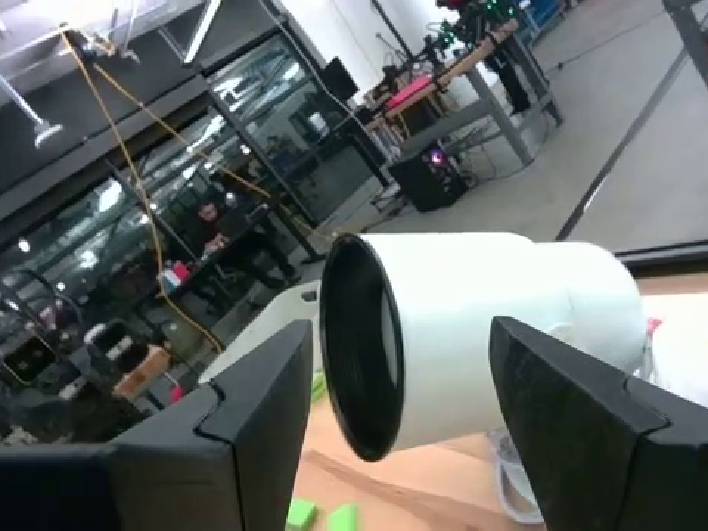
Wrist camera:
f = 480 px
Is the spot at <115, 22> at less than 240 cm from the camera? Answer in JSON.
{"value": false}
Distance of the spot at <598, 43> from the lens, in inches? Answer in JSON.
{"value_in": 173.0}
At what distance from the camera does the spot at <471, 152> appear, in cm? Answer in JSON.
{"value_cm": 386.7}
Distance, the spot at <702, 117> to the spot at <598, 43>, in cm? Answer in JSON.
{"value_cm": 260.0}
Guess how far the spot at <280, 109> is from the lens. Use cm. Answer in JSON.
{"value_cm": 488.5}
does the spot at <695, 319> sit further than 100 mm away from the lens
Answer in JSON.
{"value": true}
